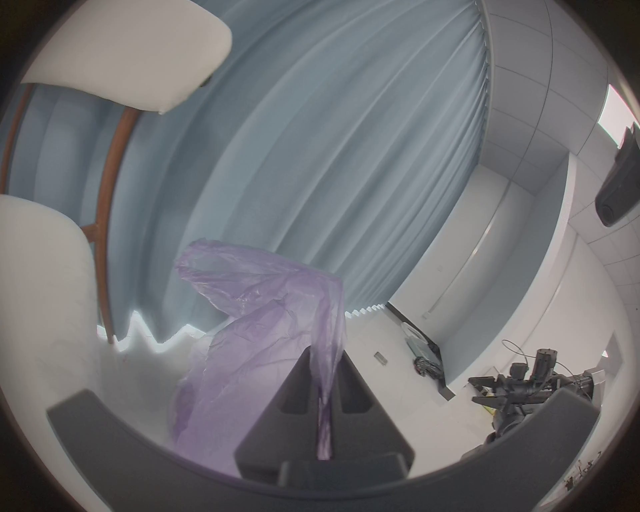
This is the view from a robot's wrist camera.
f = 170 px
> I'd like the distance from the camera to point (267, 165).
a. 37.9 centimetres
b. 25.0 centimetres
a
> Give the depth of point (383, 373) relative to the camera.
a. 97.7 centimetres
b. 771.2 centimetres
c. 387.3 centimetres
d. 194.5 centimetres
a
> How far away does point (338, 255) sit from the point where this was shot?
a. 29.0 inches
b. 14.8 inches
a
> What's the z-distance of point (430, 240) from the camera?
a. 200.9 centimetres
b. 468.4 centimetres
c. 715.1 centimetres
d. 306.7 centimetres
a
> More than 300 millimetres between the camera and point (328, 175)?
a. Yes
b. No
a
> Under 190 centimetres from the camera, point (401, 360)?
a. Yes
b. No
a
